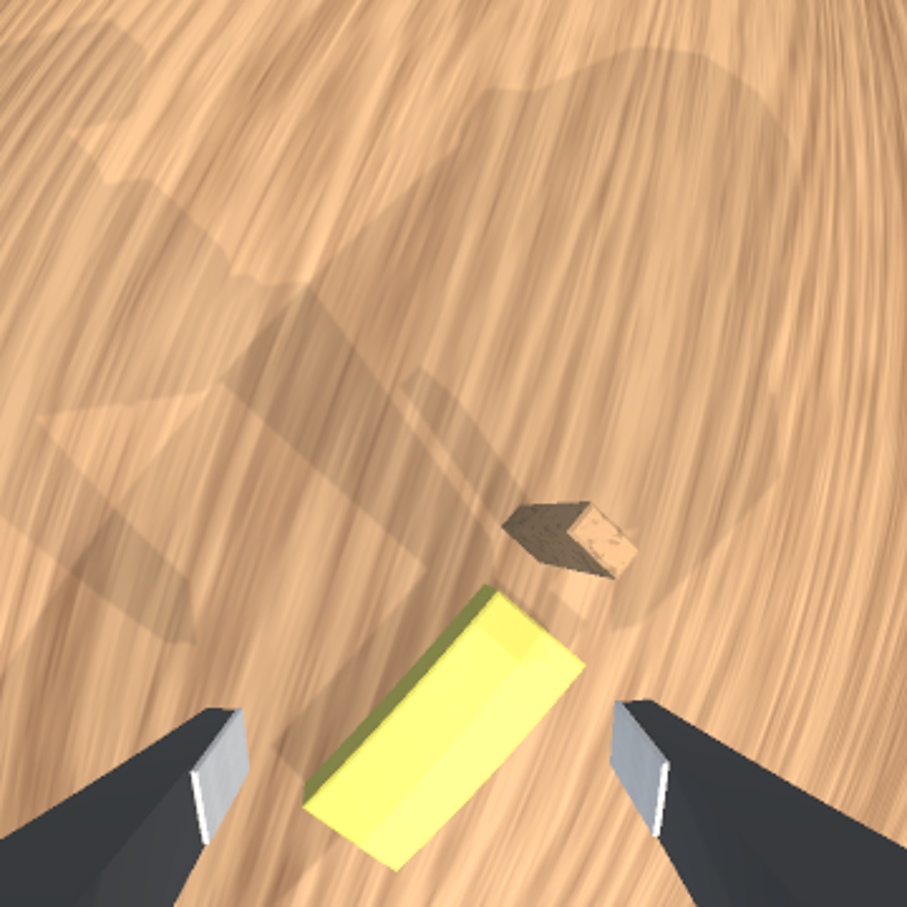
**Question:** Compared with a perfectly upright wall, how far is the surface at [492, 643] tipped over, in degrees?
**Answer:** 90

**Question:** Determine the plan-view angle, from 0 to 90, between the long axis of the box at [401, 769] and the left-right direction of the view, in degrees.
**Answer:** 49

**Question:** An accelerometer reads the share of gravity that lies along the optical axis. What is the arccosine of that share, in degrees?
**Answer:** 12

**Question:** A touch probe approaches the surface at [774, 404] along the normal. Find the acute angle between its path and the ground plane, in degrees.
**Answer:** 90

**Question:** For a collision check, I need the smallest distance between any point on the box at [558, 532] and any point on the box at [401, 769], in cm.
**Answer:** 1.4

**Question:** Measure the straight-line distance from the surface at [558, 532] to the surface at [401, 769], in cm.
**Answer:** 7.0

